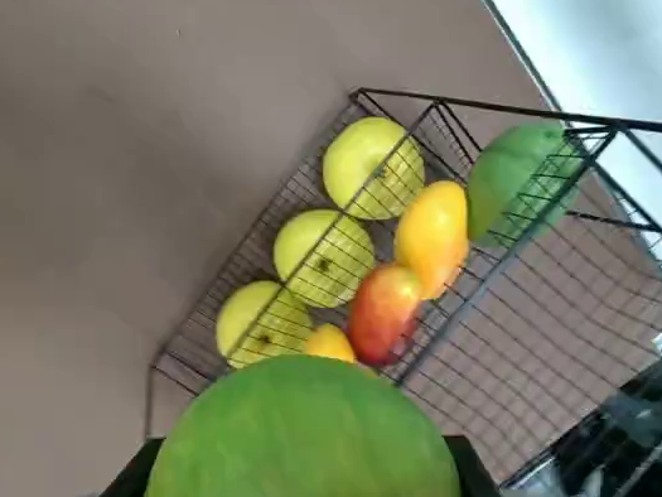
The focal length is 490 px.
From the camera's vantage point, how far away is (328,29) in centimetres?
57.4

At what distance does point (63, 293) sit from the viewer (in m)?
0.592

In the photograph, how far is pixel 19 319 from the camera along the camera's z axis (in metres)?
0.591

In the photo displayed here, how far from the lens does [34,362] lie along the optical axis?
0.601 meters

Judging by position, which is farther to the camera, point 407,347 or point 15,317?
point 15,317

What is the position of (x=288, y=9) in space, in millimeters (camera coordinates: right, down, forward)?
(-48, -271, 566)

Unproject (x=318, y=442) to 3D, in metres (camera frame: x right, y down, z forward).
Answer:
(-0.003, 0.041, 0.101)

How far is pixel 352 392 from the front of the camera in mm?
114

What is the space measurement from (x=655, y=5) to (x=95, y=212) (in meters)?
0.731

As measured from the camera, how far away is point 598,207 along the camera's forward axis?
2.120 feet

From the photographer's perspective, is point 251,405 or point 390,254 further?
point 390,254

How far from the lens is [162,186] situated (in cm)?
58.4

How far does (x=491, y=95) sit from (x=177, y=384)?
0.536 metres

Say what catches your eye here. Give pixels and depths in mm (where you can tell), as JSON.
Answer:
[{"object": "wire shelf", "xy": [489, 109]}, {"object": "apple", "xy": [247, 331], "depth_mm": 413}]

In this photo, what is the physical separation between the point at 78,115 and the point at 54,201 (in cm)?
10.3

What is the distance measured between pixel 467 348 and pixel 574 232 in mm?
212

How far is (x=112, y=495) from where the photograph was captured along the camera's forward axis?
10.8 cm

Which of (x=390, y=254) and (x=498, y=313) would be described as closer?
(x=390, y=254)
